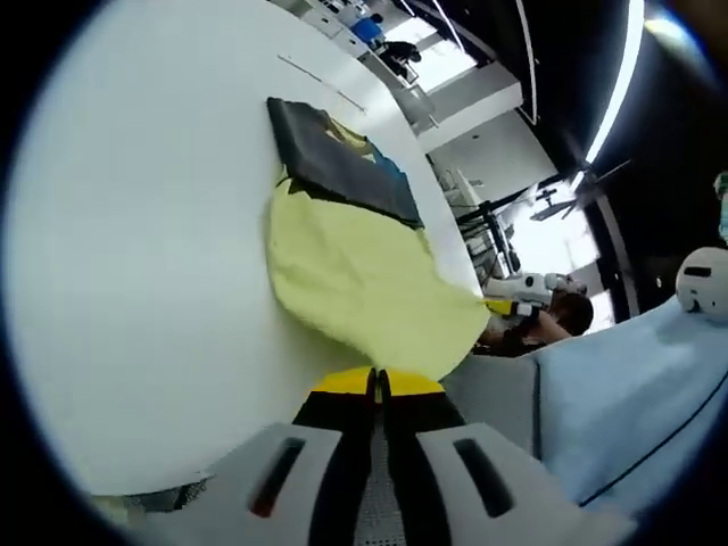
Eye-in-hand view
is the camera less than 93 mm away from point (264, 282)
no
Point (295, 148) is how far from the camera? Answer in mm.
226 mm
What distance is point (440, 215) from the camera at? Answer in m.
0.692 m
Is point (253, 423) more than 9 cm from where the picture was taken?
yes
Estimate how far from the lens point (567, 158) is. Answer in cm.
309.2 cm
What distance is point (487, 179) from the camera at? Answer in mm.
4291 mm
